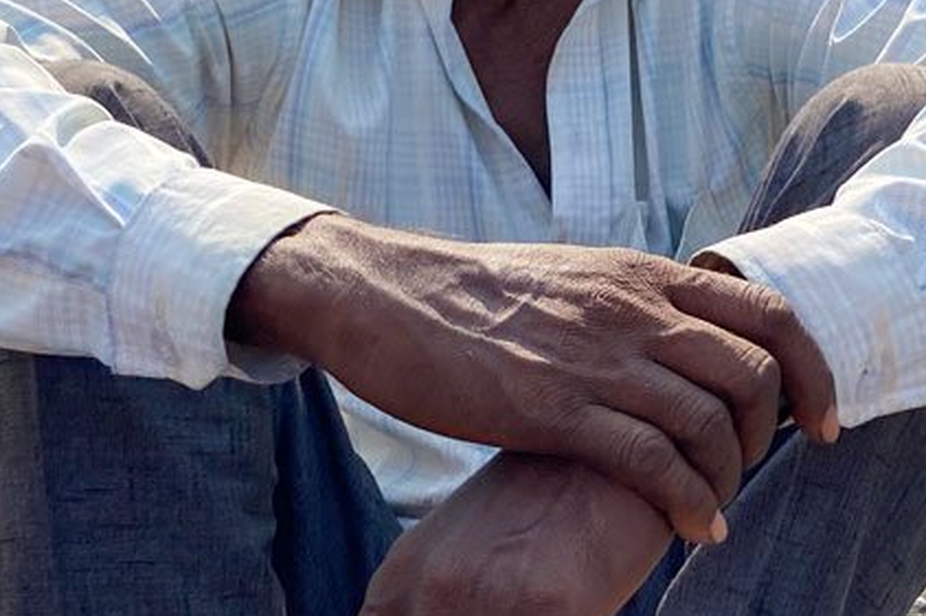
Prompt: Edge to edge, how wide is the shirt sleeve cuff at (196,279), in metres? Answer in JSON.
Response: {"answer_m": 0.095}

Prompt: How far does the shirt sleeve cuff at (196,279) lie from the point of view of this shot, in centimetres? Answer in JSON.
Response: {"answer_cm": 111.8}

